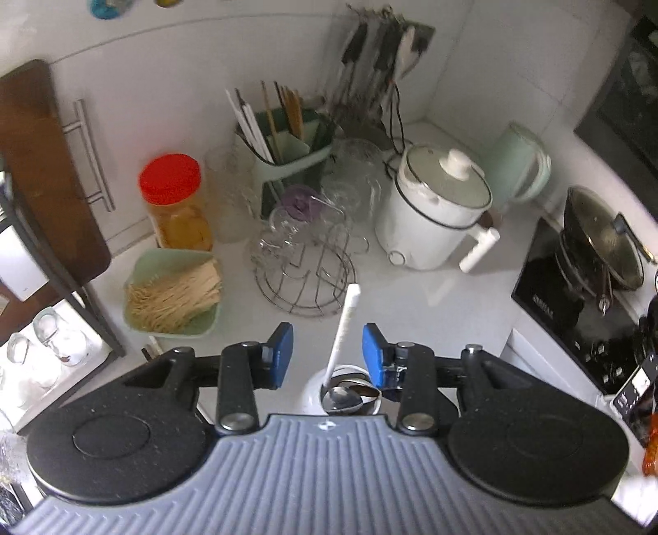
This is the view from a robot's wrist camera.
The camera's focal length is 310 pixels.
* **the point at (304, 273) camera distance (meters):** 0.525
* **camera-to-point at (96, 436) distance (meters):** 0.042
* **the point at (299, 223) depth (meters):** 0.426
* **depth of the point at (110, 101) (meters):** 0.279
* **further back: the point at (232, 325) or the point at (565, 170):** point at (565, 170)
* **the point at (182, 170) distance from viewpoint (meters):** 0.381
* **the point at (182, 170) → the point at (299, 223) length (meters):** 0.183
